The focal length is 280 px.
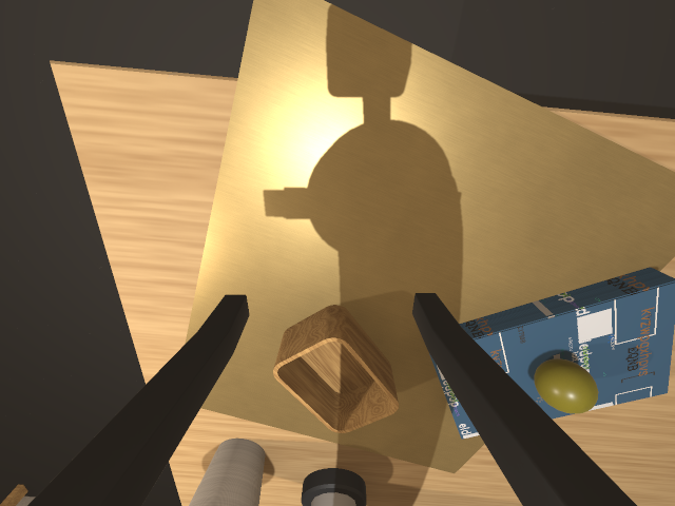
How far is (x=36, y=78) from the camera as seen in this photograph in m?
0.923

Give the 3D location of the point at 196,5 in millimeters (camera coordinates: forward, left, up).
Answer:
(834, 422, 741)

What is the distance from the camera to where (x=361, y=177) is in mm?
213

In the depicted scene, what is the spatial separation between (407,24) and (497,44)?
0.286m

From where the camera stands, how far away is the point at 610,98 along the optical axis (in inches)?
36.06

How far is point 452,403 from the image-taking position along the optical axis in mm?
284

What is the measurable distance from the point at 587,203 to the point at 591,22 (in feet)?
3.473

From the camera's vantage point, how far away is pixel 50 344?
4.662 feet

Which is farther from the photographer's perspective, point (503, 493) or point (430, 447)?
point (503, 493)

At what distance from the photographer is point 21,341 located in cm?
141.6

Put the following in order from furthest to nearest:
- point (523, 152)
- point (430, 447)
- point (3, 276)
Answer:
point (3, 276) > point (430, 447) > point (523, 152)

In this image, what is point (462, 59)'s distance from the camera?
2.882ft

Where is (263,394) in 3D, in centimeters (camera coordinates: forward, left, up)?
(31.7, 8.5, -16.2)

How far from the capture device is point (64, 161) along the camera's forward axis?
103.5 cm

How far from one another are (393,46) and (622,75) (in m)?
1.207

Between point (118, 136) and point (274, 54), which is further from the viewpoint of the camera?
point (118, 136)

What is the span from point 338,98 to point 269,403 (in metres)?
0.320
